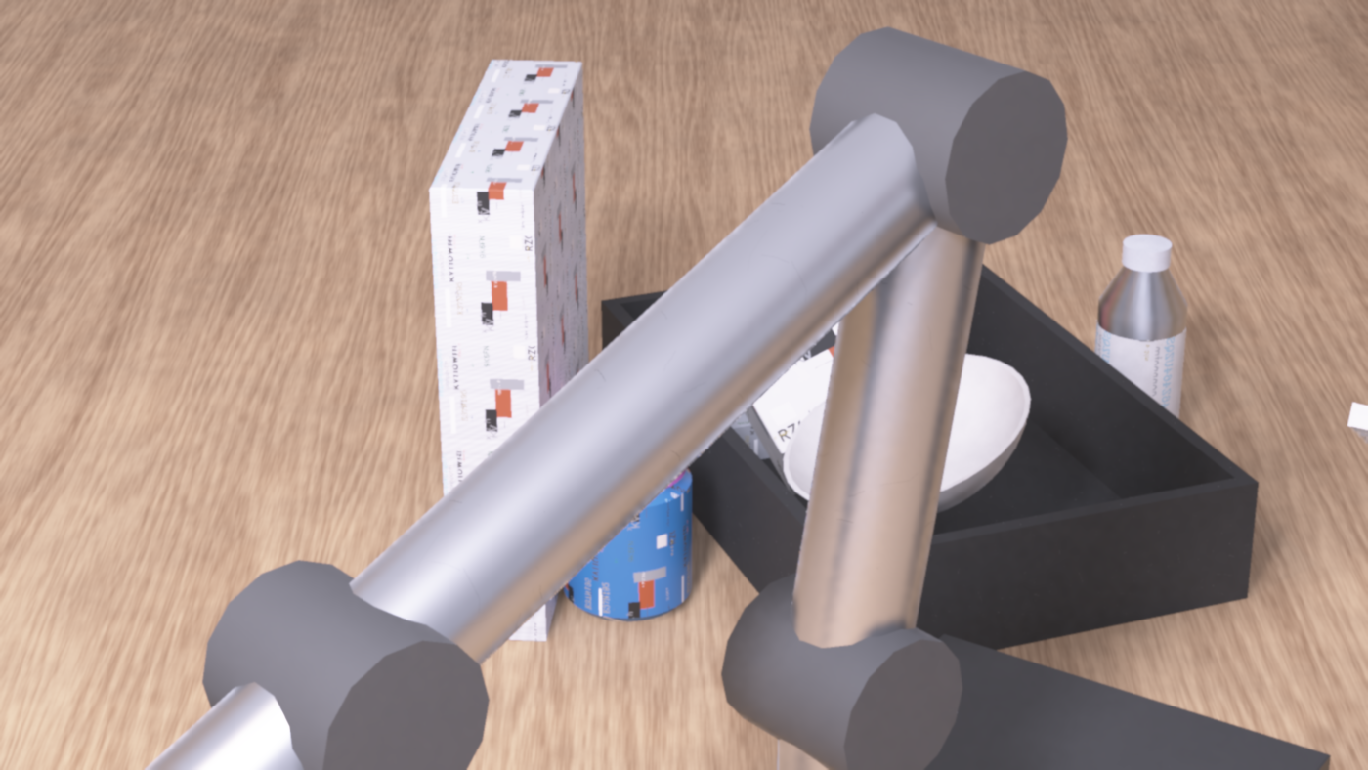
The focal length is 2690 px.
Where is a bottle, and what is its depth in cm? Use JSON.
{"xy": [1145, 320], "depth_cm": 167.8}
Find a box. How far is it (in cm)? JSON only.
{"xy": [510, 264], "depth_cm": 141.2}
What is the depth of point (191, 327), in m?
1.904
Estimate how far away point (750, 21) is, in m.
2.551
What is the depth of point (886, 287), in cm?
106.4
